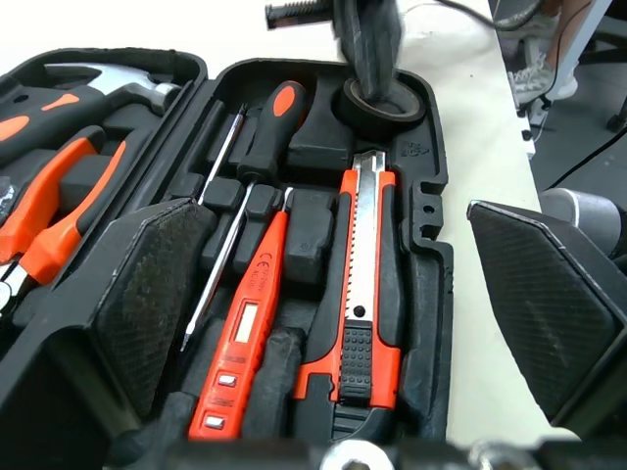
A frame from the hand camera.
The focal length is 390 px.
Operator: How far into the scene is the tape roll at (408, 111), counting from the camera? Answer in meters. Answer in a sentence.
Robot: The z-distance from the camera to the tape roll at (408, 111) is 0.239 m.
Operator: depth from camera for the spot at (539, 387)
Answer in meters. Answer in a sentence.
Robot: The distance between the lens and the spot at (539, 387) is 0.070 m.
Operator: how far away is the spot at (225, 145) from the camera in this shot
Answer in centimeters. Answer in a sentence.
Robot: The depth of the spot at (225, 145) is 23.6 cm.
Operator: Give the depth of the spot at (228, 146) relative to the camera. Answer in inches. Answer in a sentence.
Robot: Seen from the camera, the spot at (228, 146) lies at a depth of 9.3 in.
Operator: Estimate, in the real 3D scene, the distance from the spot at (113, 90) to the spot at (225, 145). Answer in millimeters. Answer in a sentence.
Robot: The distance separating the spot at (113, 90) and the spot at (225, 145) is roughly 100 mm.
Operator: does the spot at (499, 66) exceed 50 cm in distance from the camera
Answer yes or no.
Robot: no
